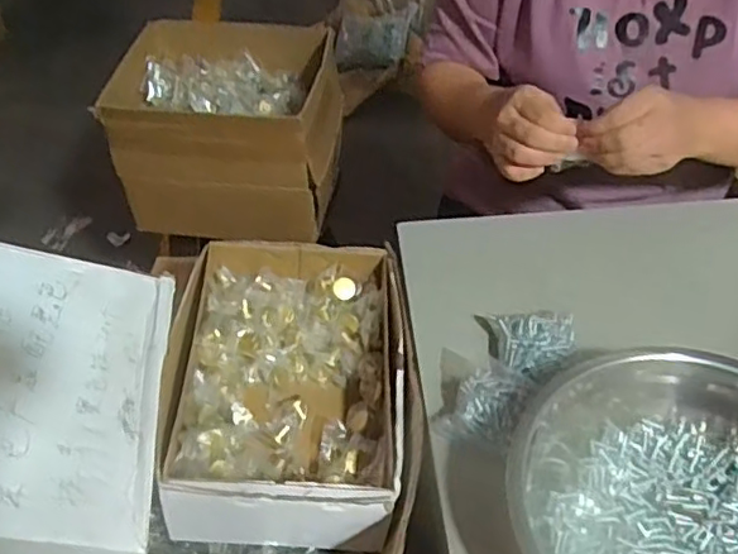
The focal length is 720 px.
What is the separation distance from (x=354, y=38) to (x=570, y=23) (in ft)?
4.81

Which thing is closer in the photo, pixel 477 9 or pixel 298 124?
pixel 477 9

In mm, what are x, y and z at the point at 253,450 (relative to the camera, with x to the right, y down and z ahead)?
(-105, 157, 641)

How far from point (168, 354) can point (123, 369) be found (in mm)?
46

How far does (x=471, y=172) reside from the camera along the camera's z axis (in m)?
1.00

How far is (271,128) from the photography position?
98.3 cm

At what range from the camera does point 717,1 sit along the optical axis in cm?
76.2

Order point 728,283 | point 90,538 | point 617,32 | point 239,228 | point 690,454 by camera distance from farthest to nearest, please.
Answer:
1. point 239,228
2. point 617,32
3. point 728,283
4. point 690,454
5. point 90,538

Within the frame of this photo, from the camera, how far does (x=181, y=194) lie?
108.4cm

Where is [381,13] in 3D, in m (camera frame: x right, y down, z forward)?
(0.029, -0.765, 2.149)

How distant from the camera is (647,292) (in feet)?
2.33

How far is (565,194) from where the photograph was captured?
92.6 centimetres

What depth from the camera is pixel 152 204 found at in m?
1.09

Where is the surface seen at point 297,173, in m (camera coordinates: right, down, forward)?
(-0.106, -0.149, 1.051)

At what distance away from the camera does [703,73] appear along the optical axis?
31.10 inches

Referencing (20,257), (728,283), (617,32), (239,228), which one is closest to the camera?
(20,257)

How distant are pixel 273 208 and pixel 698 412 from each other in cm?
69.4

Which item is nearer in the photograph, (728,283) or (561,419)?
(561,419)

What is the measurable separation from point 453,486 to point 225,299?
1.025 feet

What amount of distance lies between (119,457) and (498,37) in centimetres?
61.4

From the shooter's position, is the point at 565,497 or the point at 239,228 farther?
the point at 239,228

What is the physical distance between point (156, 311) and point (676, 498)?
1.520ft

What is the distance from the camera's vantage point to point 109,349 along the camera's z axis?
0.62 metres
